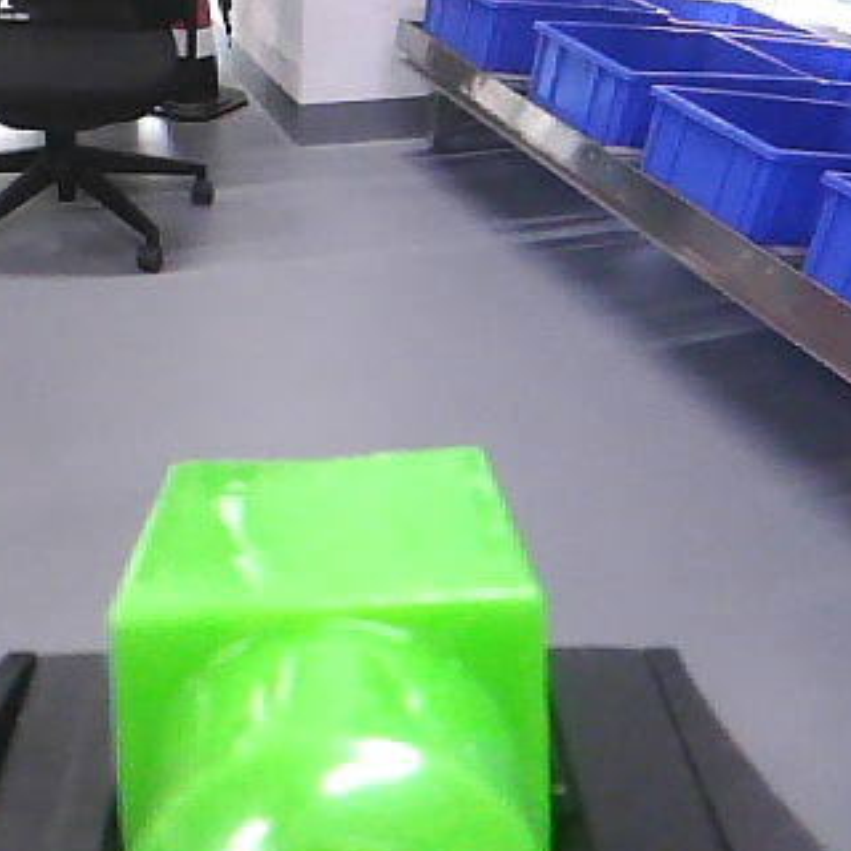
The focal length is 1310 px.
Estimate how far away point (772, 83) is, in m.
2.511
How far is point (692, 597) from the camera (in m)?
1.884
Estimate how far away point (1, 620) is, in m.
1.748
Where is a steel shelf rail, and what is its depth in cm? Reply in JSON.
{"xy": [775, 301], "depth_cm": 200.3}
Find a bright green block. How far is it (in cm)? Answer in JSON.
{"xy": [325, 636], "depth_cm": 9.3}
